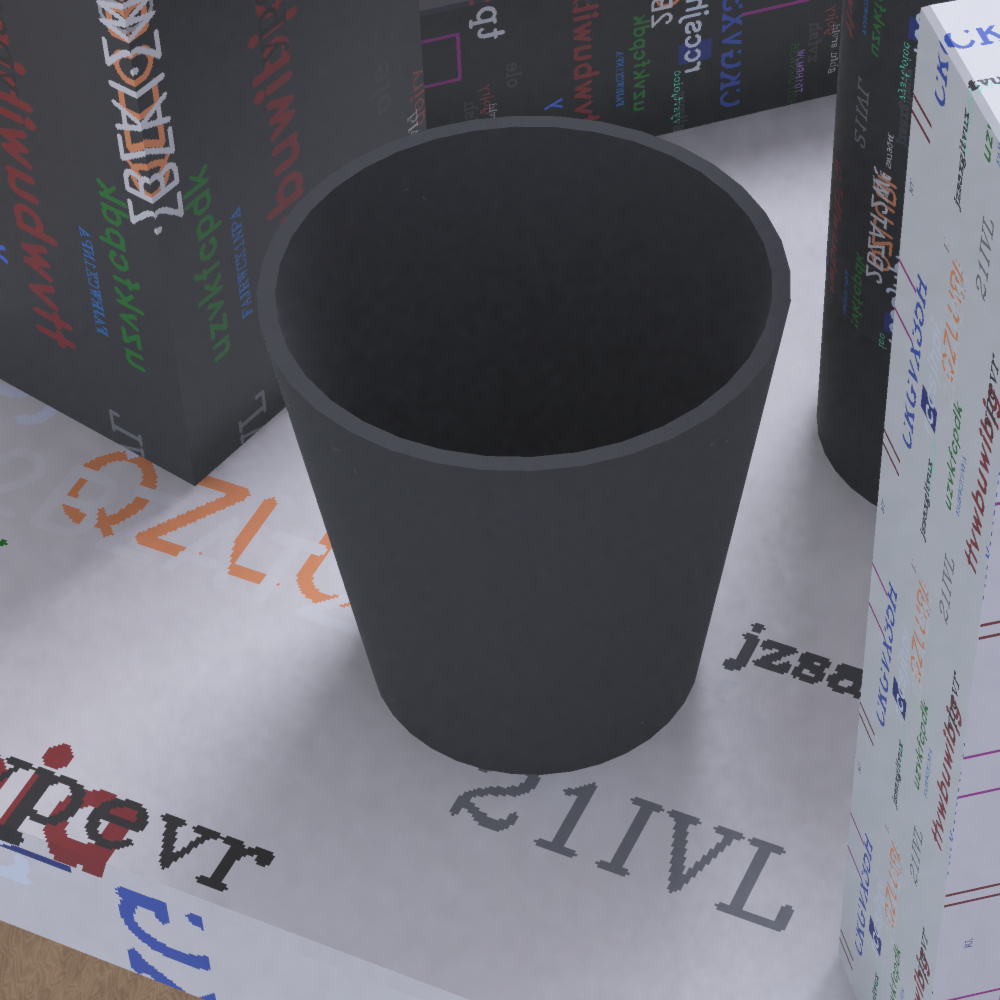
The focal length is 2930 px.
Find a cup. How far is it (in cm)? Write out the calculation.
Position in the image: (528, 353)
Endpoints: (412, 734), (567, 118)
Span in the image = √((567 − 412)² + (734 − 118)²) = 635 px
Actual span ≈ 11.2 cm
Depth = focal length × actual span / span in the image = 2930 × 11.2 / 635 = 51.7 cm
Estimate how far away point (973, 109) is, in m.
0.34
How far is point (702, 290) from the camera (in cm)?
50.2
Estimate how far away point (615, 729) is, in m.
0.51
